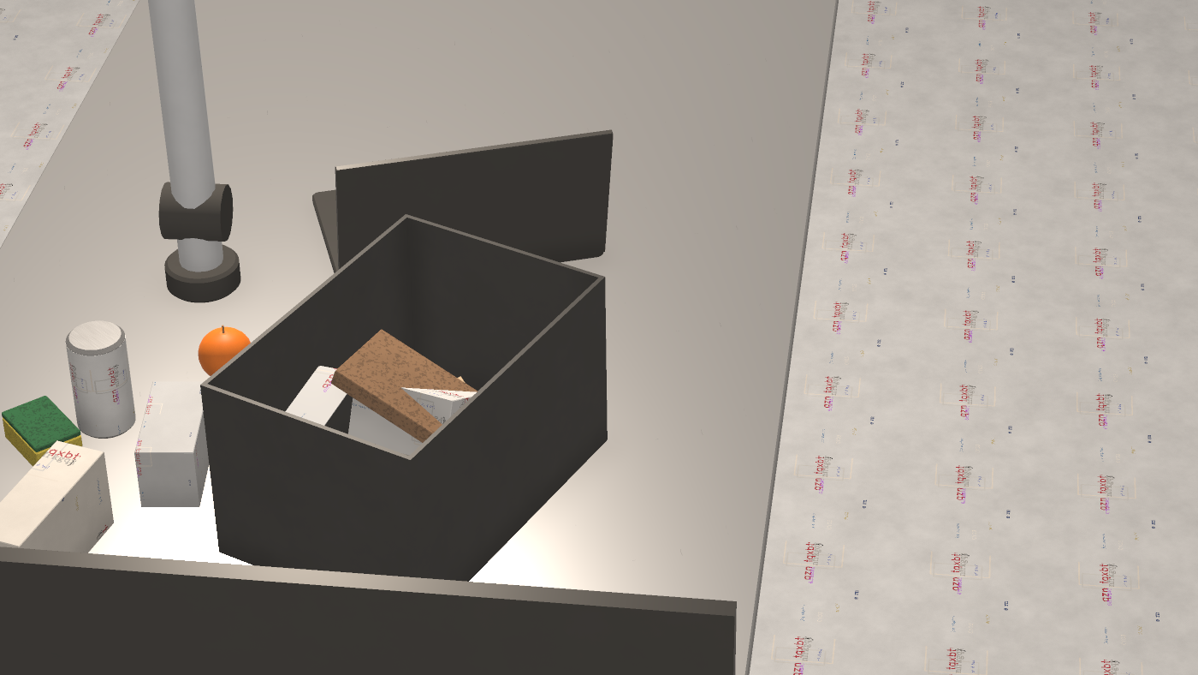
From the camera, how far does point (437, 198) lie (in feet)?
11.11

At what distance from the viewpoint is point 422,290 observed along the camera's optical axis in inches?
127.84

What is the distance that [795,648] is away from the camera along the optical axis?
3994 mm

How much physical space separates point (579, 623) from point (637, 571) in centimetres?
53.8

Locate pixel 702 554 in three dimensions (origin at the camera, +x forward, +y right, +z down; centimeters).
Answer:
(304.9, 11.1, 23.2)

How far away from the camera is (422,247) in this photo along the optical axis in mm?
3212

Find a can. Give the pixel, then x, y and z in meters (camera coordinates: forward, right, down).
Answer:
(100, 379), at (3.184, -0.556, 0.047)

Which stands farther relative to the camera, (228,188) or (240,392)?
(228,188)

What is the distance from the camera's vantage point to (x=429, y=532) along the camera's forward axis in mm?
2907

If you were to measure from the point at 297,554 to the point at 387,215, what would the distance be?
1.790 ft

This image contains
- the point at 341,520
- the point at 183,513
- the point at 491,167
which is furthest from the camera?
the point at 491,167

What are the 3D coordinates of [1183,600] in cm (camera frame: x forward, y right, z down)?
(407.0, 83.3, 37.4)

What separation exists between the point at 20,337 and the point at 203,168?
30.0 centimetres

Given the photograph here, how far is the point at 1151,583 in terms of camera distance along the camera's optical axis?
410.1 cm

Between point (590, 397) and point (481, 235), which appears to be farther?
point (481, 235)

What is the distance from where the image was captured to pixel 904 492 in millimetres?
4284

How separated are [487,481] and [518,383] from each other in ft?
0.35

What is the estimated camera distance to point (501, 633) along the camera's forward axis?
250.9 cm
